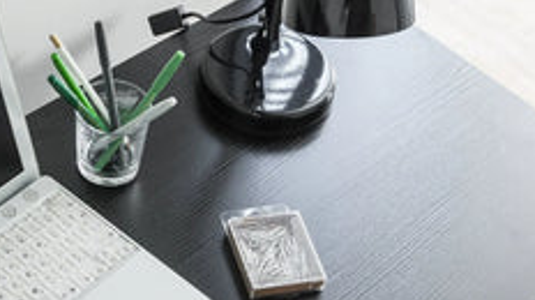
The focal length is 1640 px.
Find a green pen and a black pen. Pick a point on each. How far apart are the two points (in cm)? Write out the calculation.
Green pen: pixel (77, 93), depth: about 155.7 cm
Black pen: pixel (107, 72), depth: about 157.7 cm
Gap across the image: about 3.7 cm
Depth gap = 157.7 - 155.7 = 2.0 cm
Total distance = sqrt(gap across the image^2 + depth gap^2) = sqrt(3.7^2 + 2.0^2) = 4.2 cm
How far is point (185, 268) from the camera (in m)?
1.551
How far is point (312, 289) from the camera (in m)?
1.541
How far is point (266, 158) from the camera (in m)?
1.646
